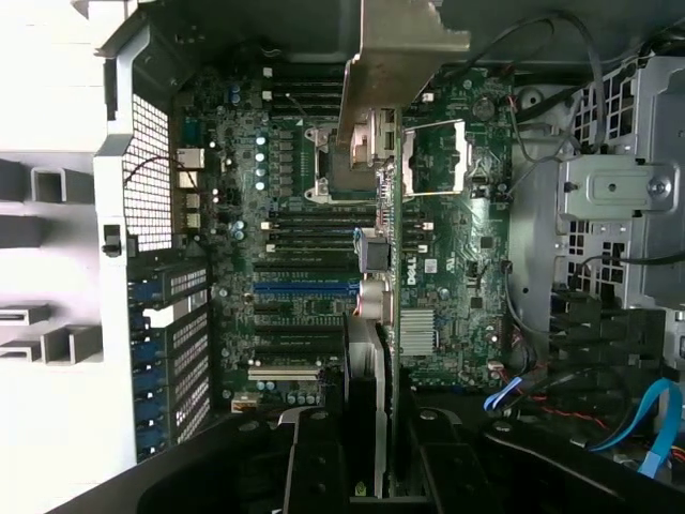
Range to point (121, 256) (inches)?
Approximately 9.9 inches.
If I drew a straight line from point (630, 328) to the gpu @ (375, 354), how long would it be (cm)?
It comes to 29.8 centimeters.
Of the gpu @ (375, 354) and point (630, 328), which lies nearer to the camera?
The gpu @ (375, 354) is nearer the lens.
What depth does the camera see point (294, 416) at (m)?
I'd estimate 0.110 meters.
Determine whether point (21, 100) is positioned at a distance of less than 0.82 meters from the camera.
yep
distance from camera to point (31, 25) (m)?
Maybe 0.399 meters.
